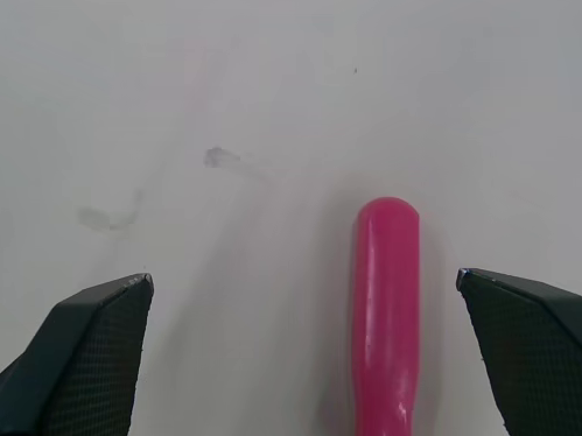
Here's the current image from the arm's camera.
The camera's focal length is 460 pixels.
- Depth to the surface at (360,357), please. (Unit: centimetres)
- Around 13.1 centimetres.
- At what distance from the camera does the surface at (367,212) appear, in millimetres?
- Around 147 millimetres.
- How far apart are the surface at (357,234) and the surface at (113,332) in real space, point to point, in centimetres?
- Around 9.1 centimetres.
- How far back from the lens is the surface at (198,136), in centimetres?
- Around 17.6 centimetres.
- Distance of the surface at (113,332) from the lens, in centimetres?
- Around 7.4 centimetres.
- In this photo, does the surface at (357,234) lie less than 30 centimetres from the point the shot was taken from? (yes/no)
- Yes.
